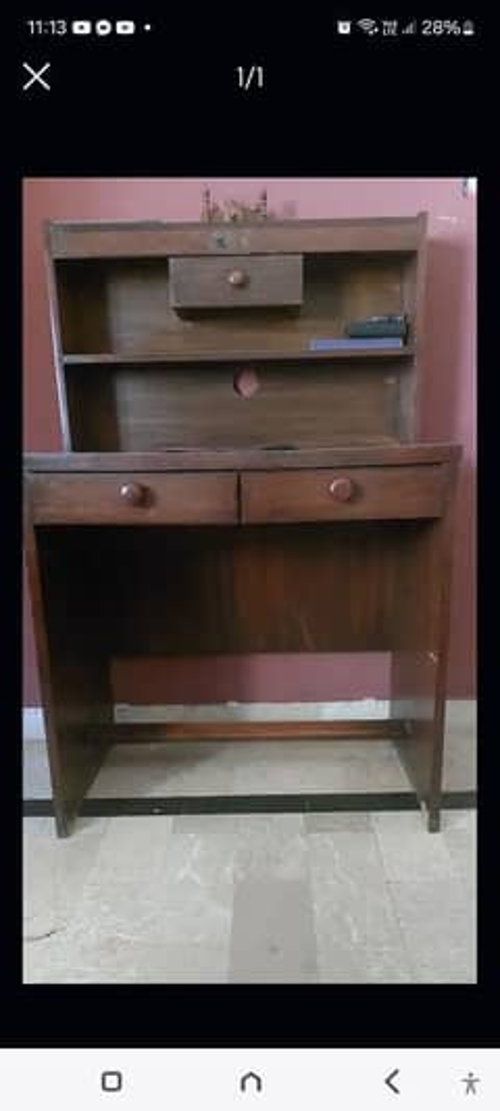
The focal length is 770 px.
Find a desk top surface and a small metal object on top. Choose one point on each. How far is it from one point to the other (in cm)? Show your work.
Desk top surface: at (242, 457), depth ≈ 148.8 cm
Small metal object on top: at (234, 209), depth ≈ 177.5 cm
Gap in the image plane ≈ 61.2 cm
Depth gap = 177.5 - 148.8 = 28.7 cm
Total distance = sqrt(gap in the image plane^2 + depth gap^2) = sqrt(61.2^2 + 28.7^2) = 67.6 cm
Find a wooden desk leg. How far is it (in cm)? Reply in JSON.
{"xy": [426, 659], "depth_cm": 169.2}
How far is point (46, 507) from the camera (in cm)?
152.2
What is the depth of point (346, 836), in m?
1.66
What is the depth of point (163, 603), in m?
1.97
